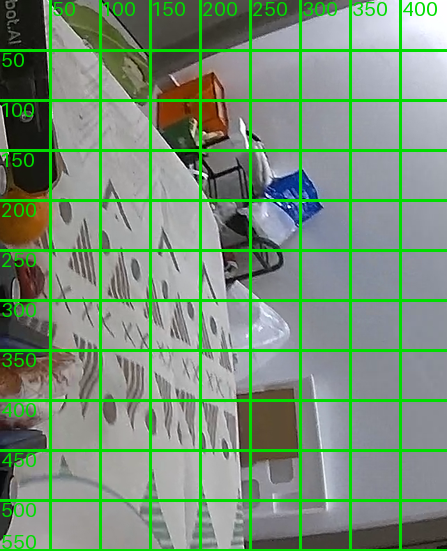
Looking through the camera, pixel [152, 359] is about 0.39 m away.
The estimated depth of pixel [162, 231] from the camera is 0.49 m.
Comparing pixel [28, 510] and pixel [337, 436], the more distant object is pixel [337, 436].
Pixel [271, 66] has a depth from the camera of 2.69 m.
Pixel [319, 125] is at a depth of 2.34 m.
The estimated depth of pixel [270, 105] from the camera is 2.53 m.
